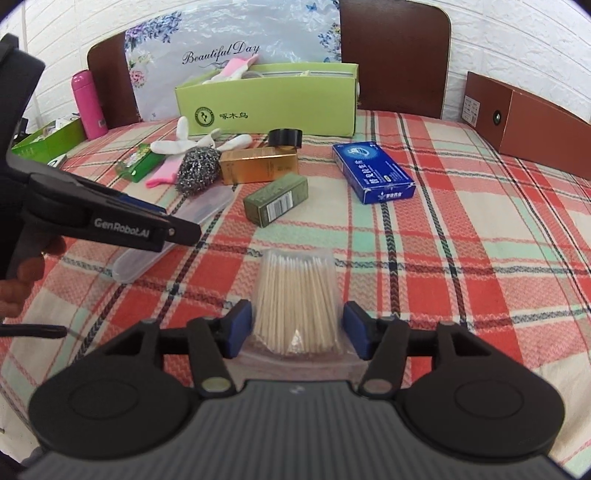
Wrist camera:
Can you tell how far the spot at (461,430) is from the camera, in centimetres?
3.6 centimeters.
Can you tell how far the spot at (401,157) is from the camera, in centimetres?
32.8 centimeters.
Can you tell how far the spot at (427,153) is from the camera, in centimetres?
33.9 centimeters.
Can you tell how far the spot at (239,184) is from the camera, in centimetres?
29.2 centimeters.
Can you tell how far the spot at (326,195) is from the camera, in centimetres?
27.1 centimeters.
